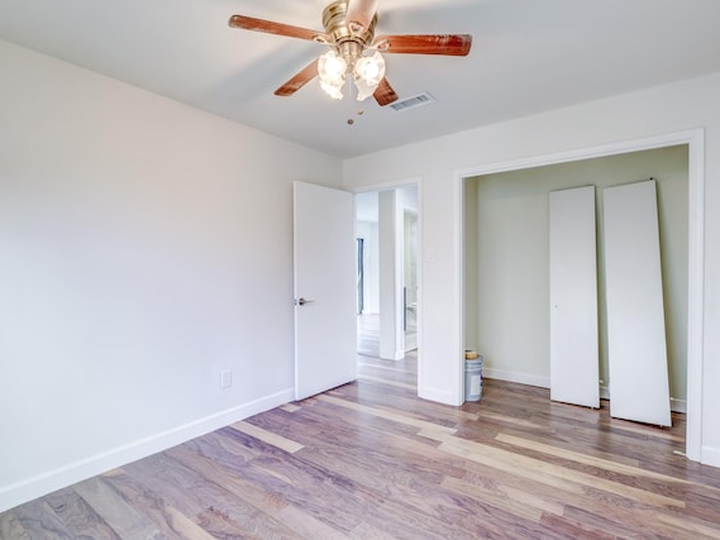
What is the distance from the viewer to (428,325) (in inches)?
138

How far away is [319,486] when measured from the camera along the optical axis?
2.15 metres

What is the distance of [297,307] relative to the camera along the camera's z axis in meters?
3.43

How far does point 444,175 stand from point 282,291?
1840 mm

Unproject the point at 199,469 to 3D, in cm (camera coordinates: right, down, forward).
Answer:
(-102, 127, 230)

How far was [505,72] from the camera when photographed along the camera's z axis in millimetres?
2305

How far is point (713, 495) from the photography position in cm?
207

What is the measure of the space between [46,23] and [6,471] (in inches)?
91.2

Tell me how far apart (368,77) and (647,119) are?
7.06 feet

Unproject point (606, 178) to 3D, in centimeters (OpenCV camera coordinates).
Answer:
(226, -84, 348)

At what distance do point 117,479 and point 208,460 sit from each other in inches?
20.2

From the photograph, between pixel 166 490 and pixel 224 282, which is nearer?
pixel 166 490

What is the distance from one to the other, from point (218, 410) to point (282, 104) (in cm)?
240

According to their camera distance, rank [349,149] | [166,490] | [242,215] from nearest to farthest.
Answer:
[166,490] → [242,215] → [349,149]

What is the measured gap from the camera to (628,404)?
3.08 meters

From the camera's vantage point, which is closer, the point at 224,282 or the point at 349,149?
the point at 224,282

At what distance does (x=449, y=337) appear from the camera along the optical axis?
11.1 feet

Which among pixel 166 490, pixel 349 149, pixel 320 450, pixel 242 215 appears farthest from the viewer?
pixel 349 149

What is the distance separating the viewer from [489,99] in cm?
266

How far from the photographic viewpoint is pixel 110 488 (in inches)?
82.1

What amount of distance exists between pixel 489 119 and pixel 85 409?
11.5 ft

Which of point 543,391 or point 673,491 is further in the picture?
point 543,391

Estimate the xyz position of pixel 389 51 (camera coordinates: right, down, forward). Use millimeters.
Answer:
(119, -918, 1555)
